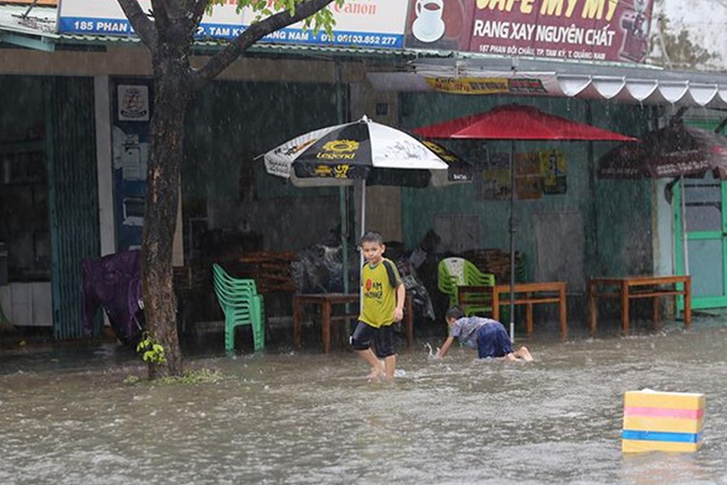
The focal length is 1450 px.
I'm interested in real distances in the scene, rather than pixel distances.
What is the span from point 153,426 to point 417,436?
2072mm

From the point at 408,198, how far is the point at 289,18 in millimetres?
6550

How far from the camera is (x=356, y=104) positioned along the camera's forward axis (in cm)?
1872

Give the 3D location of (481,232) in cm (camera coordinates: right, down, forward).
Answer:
(162, -14, 1994)

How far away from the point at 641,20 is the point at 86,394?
10.3 m

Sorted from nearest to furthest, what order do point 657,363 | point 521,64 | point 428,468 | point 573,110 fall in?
point 428,468
point 657,363
point 521,64
point 573,110

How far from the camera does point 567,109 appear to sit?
2039 cm

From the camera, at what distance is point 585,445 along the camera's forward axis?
967 centimetres

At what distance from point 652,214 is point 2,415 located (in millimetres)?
11320

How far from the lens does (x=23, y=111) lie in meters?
17.5

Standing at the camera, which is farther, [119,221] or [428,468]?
[119,221]

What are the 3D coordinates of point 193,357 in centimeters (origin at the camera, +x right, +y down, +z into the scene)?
(-184, 124, 1575)

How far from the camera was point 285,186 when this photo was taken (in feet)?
61.3

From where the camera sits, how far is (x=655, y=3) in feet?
65.9

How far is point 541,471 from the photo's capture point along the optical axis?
8.80 metres

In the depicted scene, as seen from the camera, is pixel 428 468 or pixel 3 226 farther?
pixel 3 226

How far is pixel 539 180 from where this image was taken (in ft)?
67.0

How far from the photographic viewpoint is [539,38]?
18613 millimetres

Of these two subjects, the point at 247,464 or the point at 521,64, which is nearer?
the point at 247,464

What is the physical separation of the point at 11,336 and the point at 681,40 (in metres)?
10.0

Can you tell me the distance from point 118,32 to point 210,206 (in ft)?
13.6

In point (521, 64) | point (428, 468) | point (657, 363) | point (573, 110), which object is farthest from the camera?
point (573, 110)

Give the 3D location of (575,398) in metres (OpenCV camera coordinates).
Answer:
(1.74, 1.28, 11.94)
